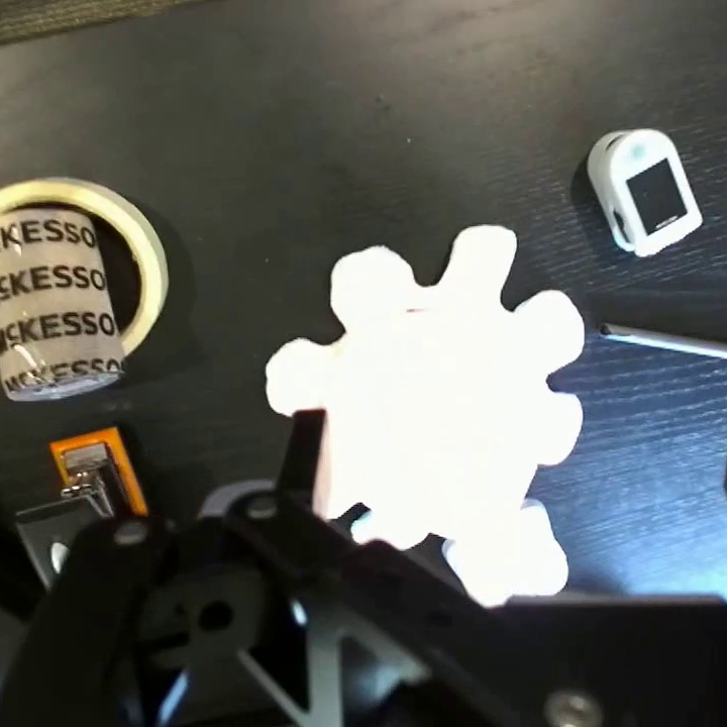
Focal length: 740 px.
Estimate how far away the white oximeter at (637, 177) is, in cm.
37.9
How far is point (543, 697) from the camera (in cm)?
7.1
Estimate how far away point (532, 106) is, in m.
0.381
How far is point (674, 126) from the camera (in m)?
0.395
